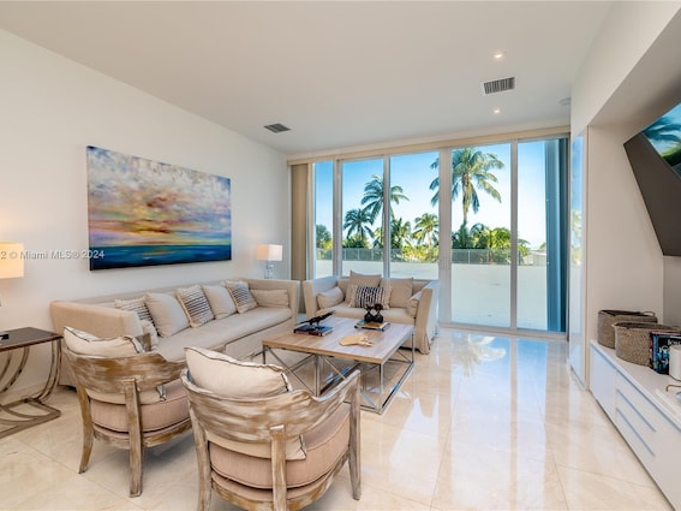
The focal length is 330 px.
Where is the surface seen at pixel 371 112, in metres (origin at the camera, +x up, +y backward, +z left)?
(1.81, -4.18, -0.39)

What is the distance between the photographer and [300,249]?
605 cm

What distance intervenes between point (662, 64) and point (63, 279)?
15.2 feet

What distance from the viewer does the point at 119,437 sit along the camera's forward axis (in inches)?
69.8

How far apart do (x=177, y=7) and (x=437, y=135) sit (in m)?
3.76

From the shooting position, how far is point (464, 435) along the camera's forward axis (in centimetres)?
227

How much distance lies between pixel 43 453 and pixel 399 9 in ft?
12.4

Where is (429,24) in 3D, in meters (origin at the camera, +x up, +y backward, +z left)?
(1.76, -2.53, -0.68)

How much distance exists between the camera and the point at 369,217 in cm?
564

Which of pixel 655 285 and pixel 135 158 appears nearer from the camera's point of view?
pixel 655 285

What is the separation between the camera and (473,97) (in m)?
3.76

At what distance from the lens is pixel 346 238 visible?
5.83 metres

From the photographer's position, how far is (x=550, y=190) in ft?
15.1

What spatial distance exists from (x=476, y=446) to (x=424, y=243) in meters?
3.44

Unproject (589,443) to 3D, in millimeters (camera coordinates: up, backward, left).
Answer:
(-1224, -2188, -1624)

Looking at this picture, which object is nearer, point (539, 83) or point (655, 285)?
point (655, 285)

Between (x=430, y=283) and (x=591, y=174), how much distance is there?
2134 millimetres

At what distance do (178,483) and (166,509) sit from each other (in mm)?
184

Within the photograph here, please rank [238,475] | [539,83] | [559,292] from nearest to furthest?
1. [238,475]
2. [539,83]
3. [559,292]

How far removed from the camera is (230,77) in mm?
3296

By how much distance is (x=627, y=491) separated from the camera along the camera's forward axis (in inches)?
69.6

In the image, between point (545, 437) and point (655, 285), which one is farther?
point (655, 285)

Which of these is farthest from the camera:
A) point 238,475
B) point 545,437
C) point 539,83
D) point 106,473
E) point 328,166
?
point 328,166
